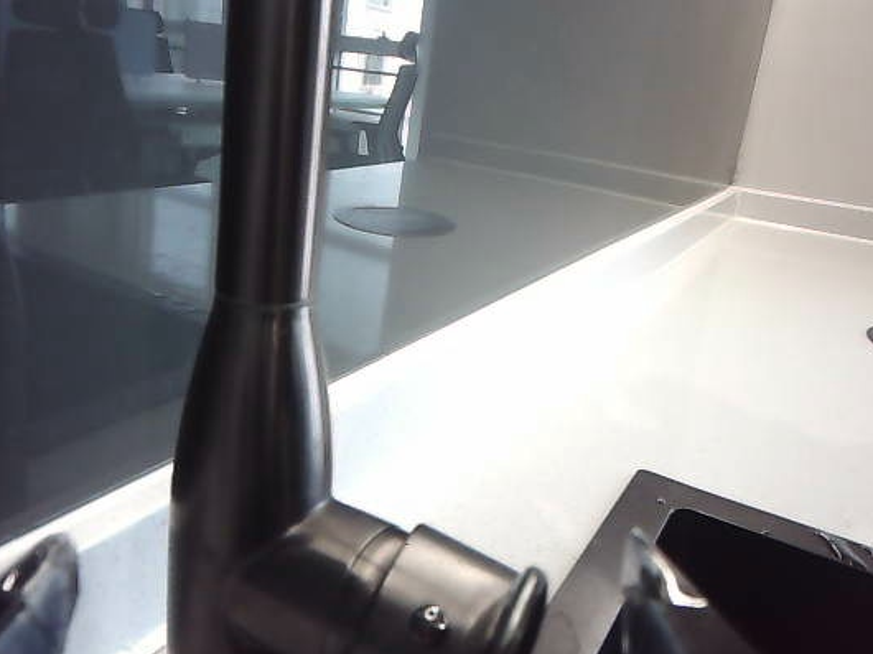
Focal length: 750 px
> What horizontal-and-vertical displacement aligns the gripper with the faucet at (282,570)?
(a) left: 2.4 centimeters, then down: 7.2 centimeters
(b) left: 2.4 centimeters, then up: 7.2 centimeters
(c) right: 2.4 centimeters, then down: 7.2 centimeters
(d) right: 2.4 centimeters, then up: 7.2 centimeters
a
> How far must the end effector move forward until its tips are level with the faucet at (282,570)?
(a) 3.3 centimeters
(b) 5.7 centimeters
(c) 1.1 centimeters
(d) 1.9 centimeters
b
